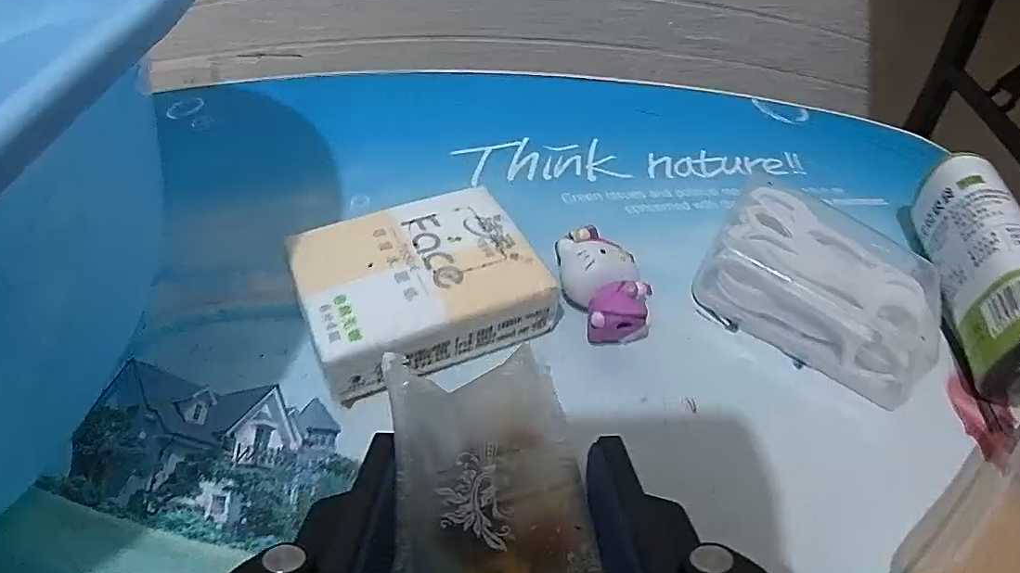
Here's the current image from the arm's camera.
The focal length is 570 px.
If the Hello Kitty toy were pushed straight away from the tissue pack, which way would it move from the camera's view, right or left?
Right.
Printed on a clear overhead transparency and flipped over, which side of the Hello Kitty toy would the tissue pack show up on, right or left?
Right.
